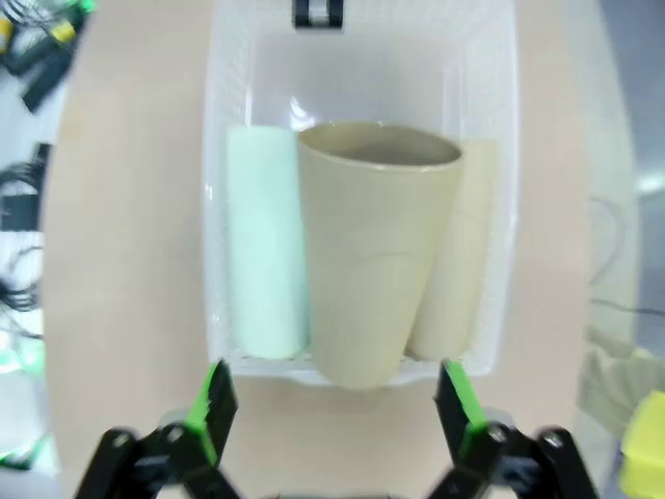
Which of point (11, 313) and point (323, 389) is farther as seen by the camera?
point (11, 313)

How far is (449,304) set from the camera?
9.88 inches

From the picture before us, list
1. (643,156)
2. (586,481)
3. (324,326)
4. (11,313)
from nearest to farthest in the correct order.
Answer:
(586,481)
(324,326)
(11,313)
(643,156)

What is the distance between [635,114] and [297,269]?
72.99 inches

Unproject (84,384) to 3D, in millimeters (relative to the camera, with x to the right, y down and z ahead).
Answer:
(-264, 128, 323)

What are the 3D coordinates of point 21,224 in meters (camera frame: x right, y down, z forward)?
(-0.506, -0.064, 0.455)

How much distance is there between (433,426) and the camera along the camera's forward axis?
0.331 m

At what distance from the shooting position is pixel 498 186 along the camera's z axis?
0.254 meters

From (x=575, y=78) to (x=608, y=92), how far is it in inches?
54.68

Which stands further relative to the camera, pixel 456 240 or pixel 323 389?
pixel 323 389

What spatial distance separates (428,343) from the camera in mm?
261

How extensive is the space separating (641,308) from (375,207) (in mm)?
1699

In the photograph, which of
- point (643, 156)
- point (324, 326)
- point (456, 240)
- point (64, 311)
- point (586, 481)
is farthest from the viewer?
point (643, 156)

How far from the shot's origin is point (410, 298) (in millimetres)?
201

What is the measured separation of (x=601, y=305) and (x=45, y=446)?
5.691 feet

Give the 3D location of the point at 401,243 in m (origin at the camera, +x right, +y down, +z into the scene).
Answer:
(0.032, -0.009, 0.177)

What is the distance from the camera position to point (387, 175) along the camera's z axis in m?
0.157

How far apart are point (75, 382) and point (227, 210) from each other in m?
0.274

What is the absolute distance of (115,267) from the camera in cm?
32.7

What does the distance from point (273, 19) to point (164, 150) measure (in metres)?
0.178

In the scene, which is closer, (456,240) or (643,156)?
(456,240)

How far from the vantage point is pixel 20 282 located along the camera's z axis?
1.511 ft

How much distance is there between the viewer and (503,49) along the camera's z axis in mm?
222
